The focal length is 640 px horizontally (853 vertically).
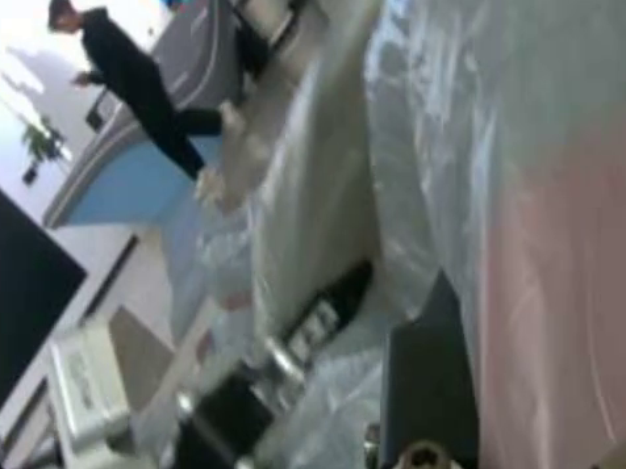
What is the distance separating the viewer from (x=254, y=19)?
598.5 centimetres

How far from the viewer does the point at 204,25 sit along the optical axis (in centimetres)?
586.9

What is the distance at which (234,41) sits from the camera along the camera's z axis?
594.2 cm

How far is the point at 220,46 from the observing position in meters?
5.850
